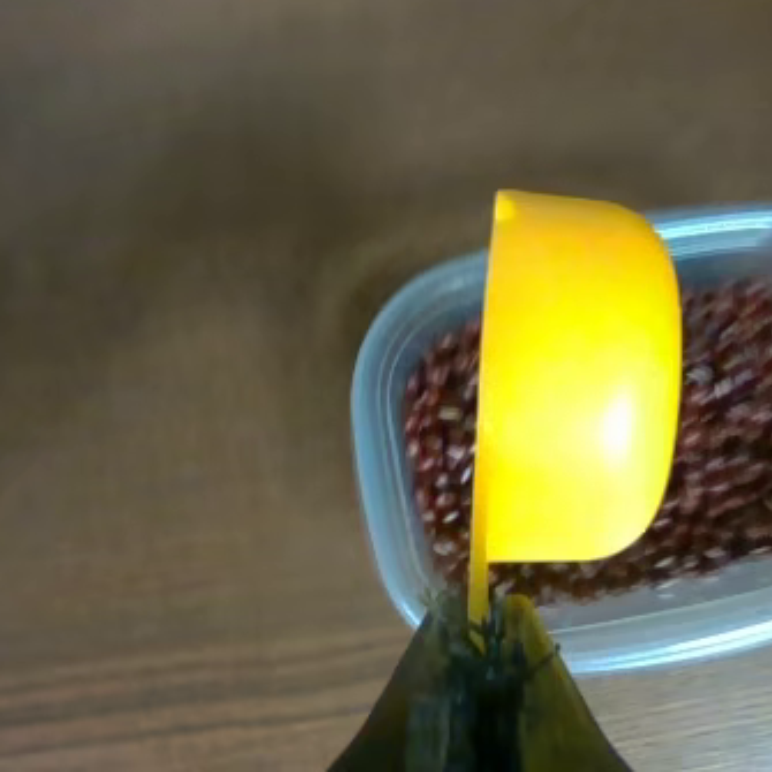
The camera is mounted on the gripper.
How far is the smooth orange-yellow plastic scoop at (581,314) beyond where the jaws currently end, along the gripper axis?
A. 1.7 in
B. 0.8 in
B
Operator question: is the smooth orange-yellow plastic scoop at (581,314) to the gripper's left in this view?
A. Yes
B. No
B
